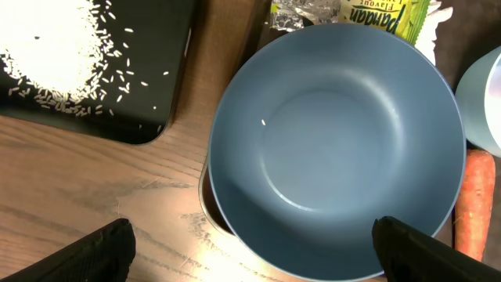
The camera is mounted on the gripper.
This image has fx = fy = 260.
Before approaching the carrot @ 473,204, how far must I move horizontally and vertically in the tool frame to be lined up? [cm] Right: 20 cm; down: 8 cm
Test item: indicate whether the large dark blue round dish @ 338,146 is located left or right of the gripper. Right
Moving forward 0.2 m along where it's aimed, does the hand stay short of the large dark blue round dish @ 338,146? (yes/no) No
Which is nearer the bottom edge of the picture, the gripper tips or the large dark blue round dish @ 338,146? The gripper tips
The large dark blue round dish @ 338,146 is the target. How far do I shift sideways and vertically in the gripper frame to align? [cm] Right: 8 cm; down: 4 cm
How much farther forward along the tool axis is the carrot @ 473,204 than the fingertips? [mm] 109 mm
